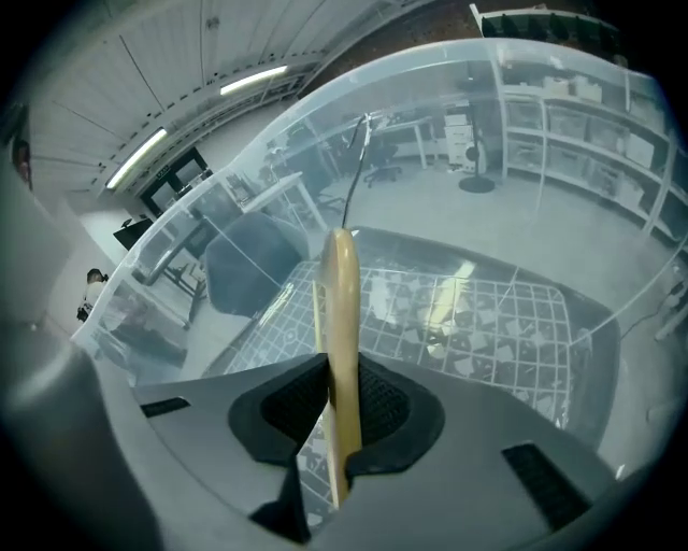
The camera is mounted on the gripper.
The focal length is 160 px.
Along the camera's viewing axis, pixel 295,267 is 42.5 cm out.
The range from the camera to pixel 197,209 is 23.5 cm.
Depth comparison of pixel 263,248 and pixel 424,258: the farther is pixel 263,248.
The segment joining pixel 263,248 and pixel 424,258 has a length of 34.5 cm.
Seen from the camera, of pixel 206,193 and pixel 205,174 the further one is pixel 205,174.
